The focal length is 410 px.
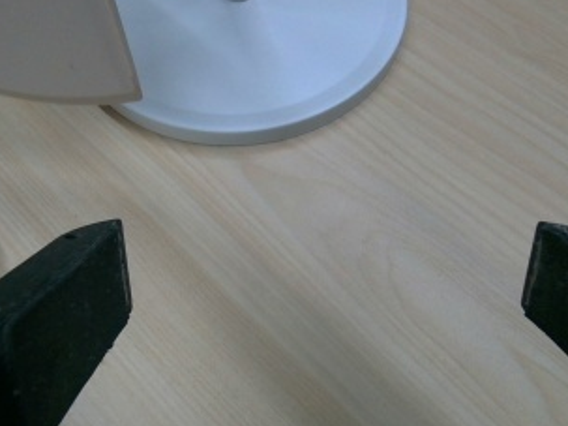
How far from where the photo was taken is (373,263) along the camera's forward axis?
193 mm

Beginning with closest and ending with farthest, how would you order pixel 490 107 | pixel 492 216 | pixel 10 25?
1. pixel 10 25
2. pixel 492 216
3. pixel 490 107

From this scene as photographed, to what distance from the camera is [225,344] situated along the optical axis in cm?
18.0

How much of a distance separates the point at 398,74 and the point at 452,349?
15.3 centimetres

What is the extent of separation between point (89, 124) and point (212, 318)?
0.128 meters

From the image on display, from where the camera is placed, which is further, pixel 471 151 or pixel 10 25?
pixel 471 151

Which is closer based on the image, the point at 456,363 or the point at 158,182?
the point at 456,363

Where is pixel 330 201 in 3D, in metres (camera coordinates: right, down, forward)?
(0.024, -0.006, 0.206)

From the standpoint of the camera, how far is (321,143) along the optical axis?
21.8 cm

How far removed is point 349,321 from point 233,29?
0.176 meters

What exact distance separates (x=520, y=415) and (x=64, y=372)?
0.585 ft

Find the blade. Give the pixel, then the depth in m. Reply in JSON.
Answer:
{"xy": [14, 40], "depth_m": 0.163}

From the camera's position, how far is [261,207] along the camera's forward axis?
205mm

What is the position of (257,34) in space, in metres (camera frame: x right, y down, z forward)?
(-0.015, -0.103, 0.235)

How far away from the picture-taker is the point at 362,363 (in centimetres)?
17.7

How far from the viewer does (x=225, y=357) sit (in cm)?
17.8

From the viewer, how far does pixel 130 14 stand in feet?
0.797

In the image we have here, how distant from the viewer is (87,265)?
0.074m
